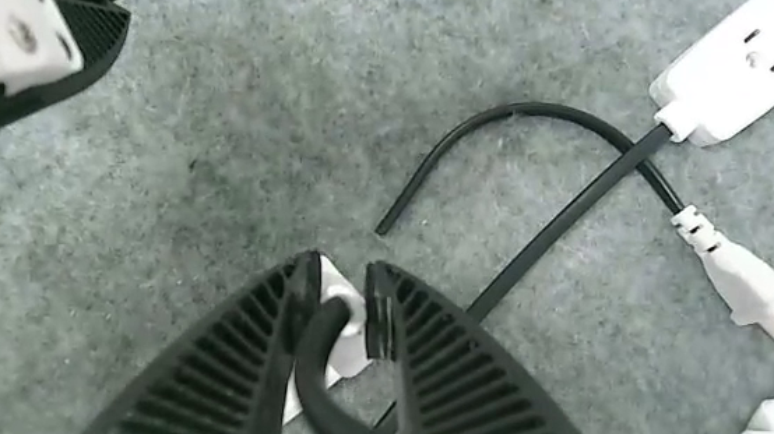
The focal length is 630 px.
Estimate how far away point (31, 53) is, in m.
0.089
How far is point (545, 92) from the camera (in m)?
0.208
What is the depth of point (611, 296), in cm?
19.5
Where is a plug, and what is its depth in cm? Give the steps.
Position in the image: (734, 76)
Edges: (707, 34), (768, 109)
Apparent size = sqrt((768 - 707)**2 + (109 - 34)**2) = 97 px
Physical size ~ 2.9 cm
Depth = focal length * physical size / apparent size = 630 * 2.9 / 97 = 18.8 cm
